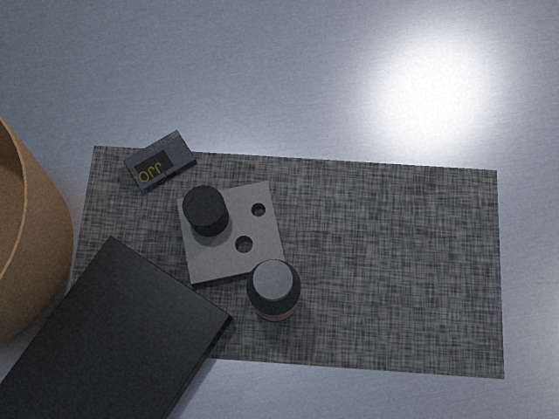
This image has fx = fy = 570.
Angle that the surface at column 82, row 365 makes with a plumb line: 90°
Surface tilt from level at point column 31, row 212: 86°
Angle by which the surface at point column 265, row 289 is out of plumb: 90°
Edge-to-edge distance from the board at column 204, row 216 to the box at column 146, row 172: 2.7 centimetres
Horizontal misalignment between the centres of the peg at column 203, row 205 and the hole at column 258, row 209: 4.8 centimetres
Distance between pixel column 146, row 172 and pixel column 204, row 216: 10.0 centimetres
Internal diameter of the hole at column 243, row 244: 1.7 centimetres
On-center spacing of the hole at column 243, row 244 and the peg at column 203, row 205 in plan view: 4.3 centimetres
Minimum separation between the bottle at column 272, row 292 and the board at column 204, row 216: 0.5 centimetres
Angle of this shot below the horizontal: 74°
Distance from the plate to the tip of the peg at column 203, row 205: 4.5 centimetres
